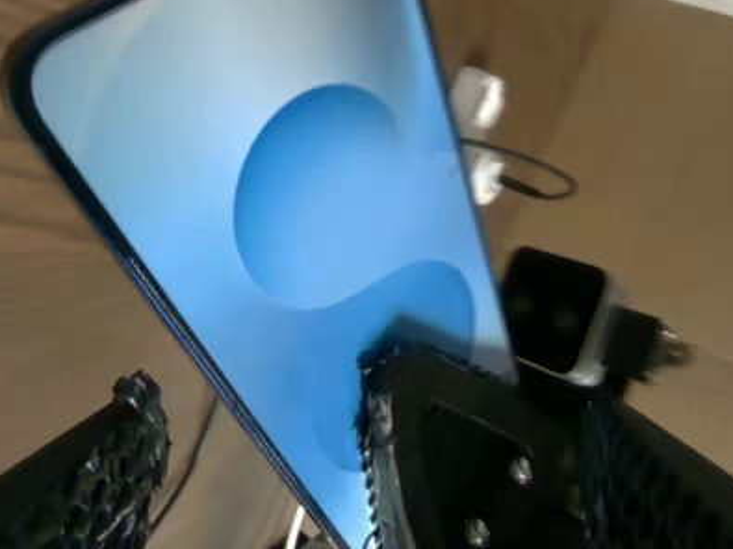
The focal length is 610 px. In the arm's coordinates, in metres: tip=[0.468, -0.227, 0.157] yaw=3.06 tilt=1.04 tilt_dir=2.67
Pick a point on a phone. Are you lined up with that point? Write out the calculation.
Phone: pixel (229, 95)
Going straight down, the gripper lands at: (217, 335)
Offset right in the image ≈ 0.021 m
Offset up in the image ≈ 0.037 m
Image right, in the arm's axes = (cos(yaw), sin(yaw)) = (cos(3.06), sin(3.06)) = (-0.997, 0.082)
Image up, in the arm's axes = (-sin(yaw), cos(yaw)) = (-0.082, -0.997)
Move = offset right × image right + offset up × image up = 0.021 × (-0.997, 0.082) + 0.037 × (-0.082, -0.997) = (-0.024, -0.035) m
New position = tip + move = (0.468, -0.227) + (-0.024, -0.035) = (0.444, -0.262) m
Length of the move = √((-0.024)² + (-0.035)²) = 0.042 m
Lined up (within 0.02 m)? 0.042 ≥ 0.02, so no
